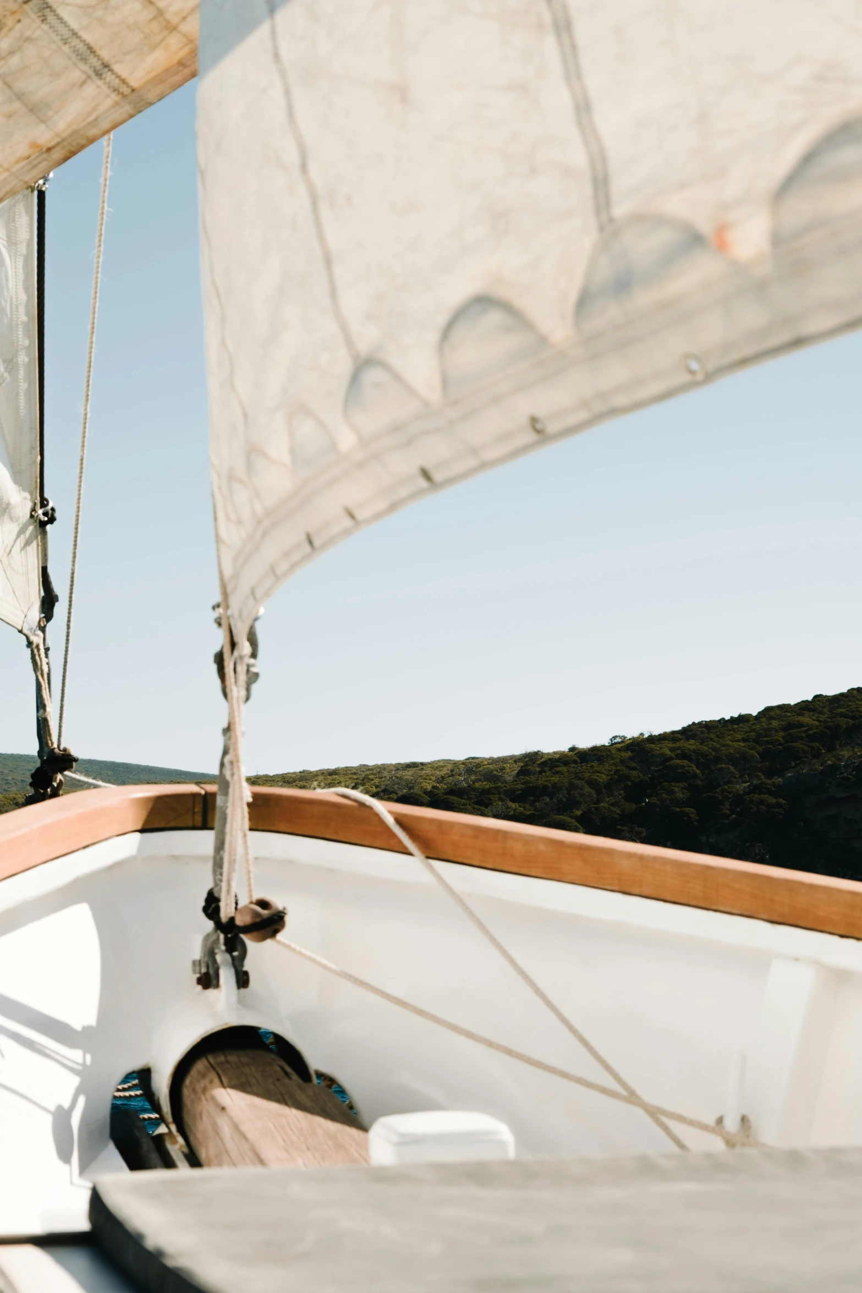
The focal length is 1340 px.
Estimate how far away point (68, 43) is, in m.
3.267
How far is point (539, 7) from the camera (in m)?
1.484
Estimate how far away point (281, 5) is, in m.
1.712
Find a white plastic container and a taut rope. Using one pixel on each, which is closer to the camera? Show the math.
White plastic container: pixel (438, 1138), depth ~ 143.6 cm
Taut rope: pixel (83, 419), depth ~ 417.7 cm
Comparison: 143.6 < 417.7
Closer: white plastic container
